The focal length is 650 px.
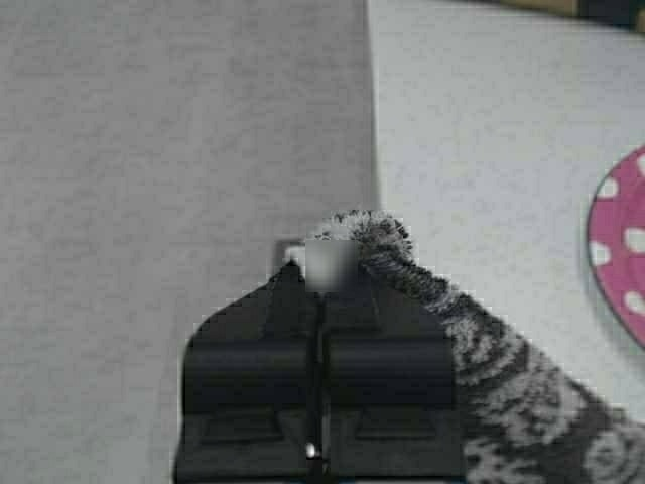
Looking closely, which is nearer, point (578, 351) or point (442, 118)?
point (578, 351)

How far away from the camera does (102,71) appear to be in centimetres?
50.3

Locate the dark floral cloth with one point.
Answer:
(504,383)

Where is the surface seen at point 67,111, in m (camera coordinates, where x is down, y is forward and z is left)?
(-0.084, 0.475, 0.210)

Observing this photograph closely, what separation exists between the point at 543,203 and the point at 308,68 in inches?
8.38

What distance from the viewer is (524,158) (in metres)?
0.383

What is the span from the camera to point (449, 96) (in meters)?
0.430

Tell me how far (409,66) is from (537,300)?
212mm

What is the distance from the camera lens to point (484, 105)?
0.420 meters

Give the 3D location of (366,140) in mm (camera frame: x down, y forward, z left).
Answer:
(-55, 416, -11)

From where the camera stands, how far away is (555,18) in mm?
490

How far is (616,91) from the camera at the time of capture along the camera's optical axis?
41.3cm

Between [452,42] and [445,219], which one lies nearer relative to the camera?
[445,219]

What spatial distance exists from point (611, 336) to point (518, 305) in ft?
0.147

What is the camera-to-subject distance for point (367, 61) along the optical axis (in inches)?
18.47

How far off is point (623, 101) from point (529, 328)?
183 millimetres

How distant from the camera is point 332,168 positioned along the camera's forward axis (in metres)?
0.404

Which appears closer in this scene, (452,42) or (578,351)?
(578,351)
